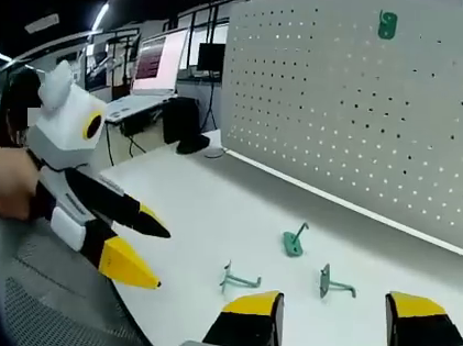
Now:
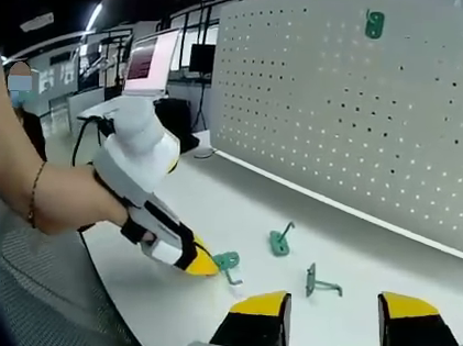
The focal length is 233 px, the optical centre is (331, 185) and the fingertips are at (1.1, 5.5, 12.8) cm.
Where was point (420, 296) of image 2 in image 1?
[428, 295]
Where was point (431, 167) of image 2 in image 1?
[443, 169]
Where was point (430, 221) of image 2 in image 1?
[442, 222]
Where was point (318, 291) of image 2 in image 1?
[332, 292]
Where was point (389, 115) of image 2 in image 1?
[403, 117]
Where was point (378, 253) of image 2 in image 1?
[391, 254]
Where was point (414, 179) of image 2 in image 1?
[426, 180]
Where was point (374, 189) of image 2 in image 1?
[387, 190]
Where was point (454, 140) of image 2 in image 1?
out of view
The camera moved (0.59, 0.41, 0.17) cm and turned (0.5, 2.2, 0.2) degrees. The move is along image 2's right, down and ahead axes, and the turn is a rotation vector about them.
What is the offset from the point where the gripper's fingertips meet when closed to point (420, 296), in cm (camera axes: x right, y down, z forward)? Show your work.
Same point in image 1: (428, 295)
Lens distortion: too large to triangulate
Depth ~ 26.7 cm
Right of the camera ~ 11.8 cm
Down from the camera ~ 14.7 cm
From the fingertips = (right, down, depth) - fingertips = (11.8, 14.7, 26.7) - (1.1, 5.5, 12.8) = (10.7, 9.2, 13.9) cm
Between the fingers? no
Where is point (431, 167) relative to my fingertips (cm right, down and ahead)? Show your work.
Same point in image 1: (443, 169)
Lens distortion: too large to triangulate
Depth ~ 32.2 cm
Right of the camera ~ 14.8 cm
Down from the camera ~ -2.6 cm
From the fingertips = (right, down, depth) - fingertips = (14.8, -2.6, 32.2) - (1.1, 5.5, 12.8) = (13.7, -8.1, 19.4) cm
Between the fingers? no
